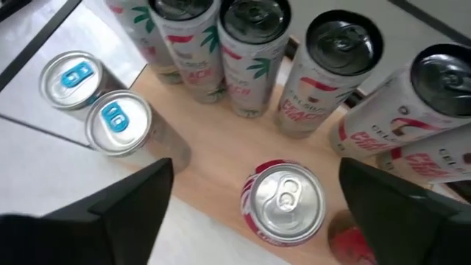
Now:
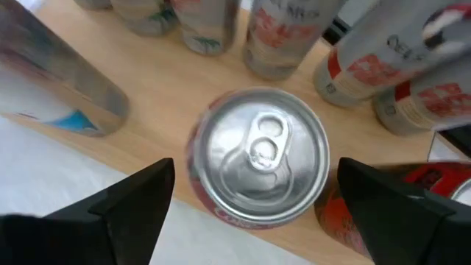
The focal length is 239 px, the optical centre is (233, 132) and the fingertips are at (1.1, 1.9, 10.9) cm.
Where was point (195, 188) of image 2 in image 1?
[246, 219]
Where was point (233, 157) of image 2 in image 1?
[269, 202]
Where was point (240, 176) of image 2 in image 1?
[273, 213]
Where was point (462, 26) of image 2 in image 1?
[411, 127]
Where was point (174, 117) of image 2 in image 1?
[223, 163]
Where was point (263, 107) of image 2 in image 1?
[287, 174]
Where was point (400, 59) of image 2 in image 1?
[382, 138]
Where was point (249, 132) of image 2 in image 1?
[278, 189]
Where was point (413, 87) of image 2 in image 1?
[402, 152]
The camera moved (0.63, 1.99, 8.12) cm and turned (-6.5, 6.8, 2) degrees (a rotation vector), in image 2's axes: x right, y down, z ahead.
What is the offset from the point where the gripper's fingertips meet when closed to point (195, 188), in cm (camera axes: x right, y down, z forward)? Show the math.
Match in image 1: (246, 219)
Lens distortion: small
Corrected for the turn = (246, 219) rotated by (6.5, -6.8, -2) degrees = (220, 189)
Parallax in x = 220 - 195 = 25 px
Pixels from centre = 220 - 233 = -13 px
Depth = (focal length * move right - pixels from centre * move ahead) / parallax = (239 * 0.63 - (-13) * 8.12) / 25 = (150.57 - (-105.56)) / 25 = 256.13 / 25 = 10.2 cm
Right of the camera = (x - centre x) * depth / focal length = (195 - 233) * 10.2 / 239 = -1.6 cm
Down from the camera = (y - centre y) * depth / focal length = (188 - 132) * 10.2 / 239 = 2.4 cm
Offset = (right, down, depth) - fingertips = (-1.6, 2.4, 10.2) - (1.1, 1.9, 10.9) = (-2.7, 0.5, -0.7) cm
Between the fingers? maybe
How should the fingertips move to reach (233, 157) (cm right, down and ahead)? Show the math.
Match in image 1: (269, 202)
Lens distortion: small
Corrected for the turn = (269, 202) rotated by (6.5, -6.8, -2) degrees = (242, 172)
Parallax in y = 172 - 157 = 15 px
Pixels from centre = 172 - 132 = 40 px
Depth = (focal length * move down - pixels from centre * move ahead) / parallax = (239 * 1.99 - 40 * 8.12) / 15 = (475.61 - 324.8) / 15 = 150.81 / 15 = 10.1 cm
Right of the camera = (x - centre x) * depth / focal length = (233 - 233) * 10.1 / 239 = 0.0 cm
Down from the camera = (y - centre y) * depth / focal length = (157 - 132) * 10.1 / 239 = 1.1 cm
Offset = (right, down, depth) - fingertips = (0.0, 1.1, 10.1) - (1.1, 1.9, 10.9) = (-1.1, -0.8, -0.8) cm
Between the fingers? maybe
